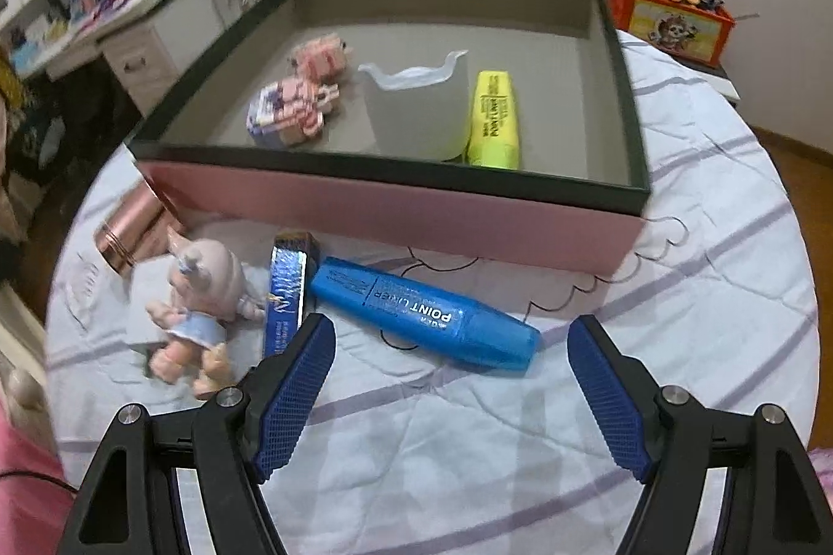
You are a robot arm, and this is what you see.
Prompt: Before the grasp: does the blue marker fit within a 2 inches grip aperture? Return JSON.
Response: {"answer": true}

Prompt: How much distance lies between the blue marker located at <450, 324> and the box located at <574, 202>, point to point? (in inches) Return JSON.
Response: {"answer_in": 2.6}

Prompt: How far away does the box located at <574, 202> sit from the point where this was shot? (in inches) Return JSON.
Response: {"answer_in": 5.3}

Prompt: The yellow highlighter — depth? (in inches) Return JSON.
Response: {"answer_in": 7.5}

